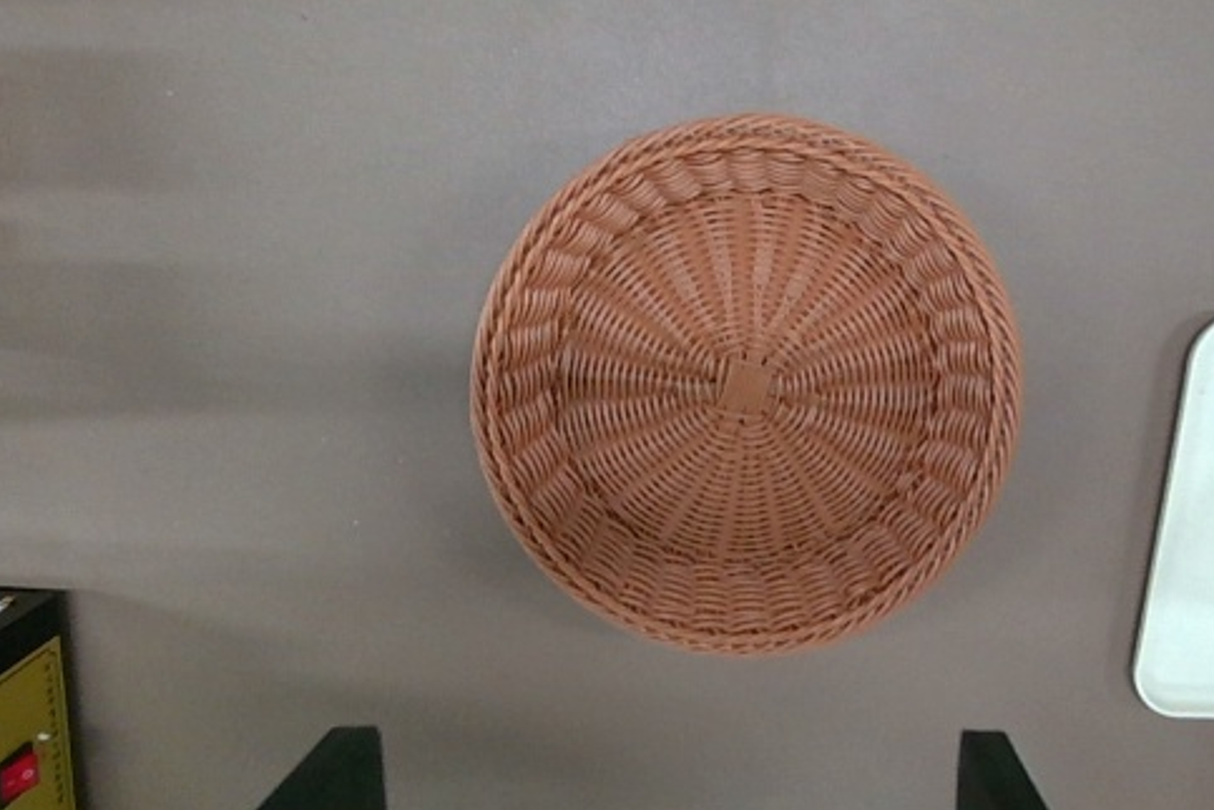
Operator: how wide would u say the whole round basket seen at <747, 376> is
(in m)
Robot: 0.290 meters.
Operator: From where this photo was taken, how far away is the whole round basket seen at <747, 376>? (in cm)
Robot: 55.9 centimeters.
